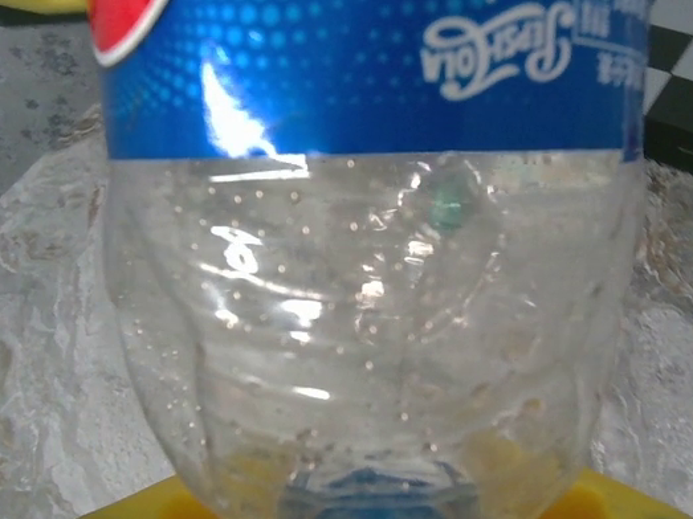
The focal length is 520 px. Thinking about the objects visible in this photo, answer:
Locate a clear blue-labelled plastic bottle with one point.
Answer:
(371,283)

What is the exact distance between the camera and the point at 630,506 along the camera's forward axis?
6.3 cm

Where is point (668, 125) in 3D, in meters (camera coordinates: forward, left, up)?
(0.329, -0.212, 0.089)

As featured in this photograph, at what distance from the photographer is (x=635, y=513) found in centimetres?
6.1

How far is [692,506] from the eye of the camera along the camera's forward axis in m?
0.27

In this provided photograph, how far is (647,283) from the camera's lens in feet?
1.07

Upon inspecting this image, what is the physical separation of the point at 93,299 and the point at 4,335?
8.6cm

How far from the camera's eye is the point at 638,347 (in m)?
0.31

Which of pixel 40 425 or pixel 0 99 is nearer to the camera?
pixel 40 425

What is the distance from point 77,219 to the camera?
1.628 ft

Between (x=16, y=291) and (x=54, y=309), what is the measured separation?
53mm

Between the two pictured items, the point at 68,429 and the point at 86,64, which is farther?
the point at 86,64

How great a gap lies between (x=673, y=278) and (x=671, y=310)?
23 millimetres

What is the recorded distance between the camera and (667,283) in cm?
32.1

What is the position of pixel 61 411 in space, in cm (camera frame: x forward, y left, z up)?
(40.3, 21.8, -11.7)

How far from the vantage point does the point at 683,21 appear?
14.30 inches

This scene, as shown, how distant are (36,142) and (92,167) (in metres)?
0.13

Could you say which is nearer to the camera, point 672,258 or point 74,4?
point 74,4
